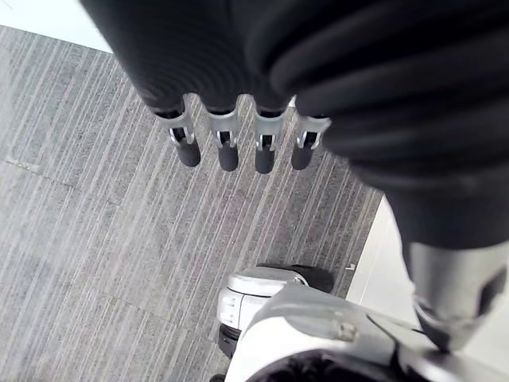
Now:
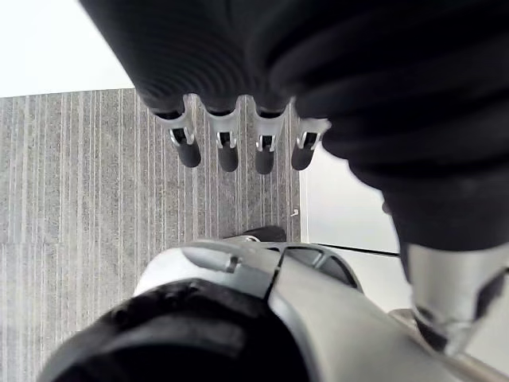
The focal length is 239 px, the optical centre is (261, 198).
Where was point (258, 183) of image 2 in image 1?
[325, 224]
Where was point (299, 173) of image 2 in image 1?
[370, 230]
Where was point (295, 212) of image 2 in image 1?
[351, 266]
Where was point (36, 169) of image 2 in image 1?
[126, 132]
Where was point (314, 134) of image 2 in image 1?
on the gripper
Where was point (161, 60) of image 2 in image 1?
on the gripper
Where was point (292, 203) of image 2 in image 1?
[351, 256]
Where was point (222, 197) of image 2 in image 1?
[283, 223]
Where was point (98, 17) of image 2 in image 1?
on the gripper
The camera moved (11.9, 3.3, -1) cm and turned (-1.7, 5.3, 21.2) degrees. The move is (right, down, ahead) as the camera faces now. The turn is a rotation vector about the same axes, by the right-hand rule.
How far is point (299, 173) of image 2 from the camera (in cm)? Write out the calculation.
In image 1: (370, 230)
Lens distortion: small
Corrected for the turn = (370, 230) rotated by (1.7, -5.3, -21.2) degrees = (347, 186)
Parallax in x = 347 - 299 = 48 px
Pixels from centre = 347 - 261 = 86 px
Depth = (focal length * move right - pixels from centre * move ahead) / parallax = (239 * 11.9 - 86 * (-1)) / 48 = (2844.1 - (-86)) / 48 = 2930.1 / 48 = 61.0 cm
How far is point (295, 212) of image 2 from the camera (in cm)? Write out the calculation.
In image 1: (351, 266)
Lens distortion: small
Corrected for the turn = (351, 266) rotated by (1.7, -5.3, -21.2) degrees = (343, 225)
Parallax in x = 343 - 295 = 48 px
Pixels from centre = 343 - 261 = 82 px
Depth = (focal length * move right - pixels from centre * move ahead) / parallax = (239 * 11.9 - 82 * (-1)) / 48 = (2844.1 - (-82)) / 48 = 2926.1 / 48 = 61.0 cm
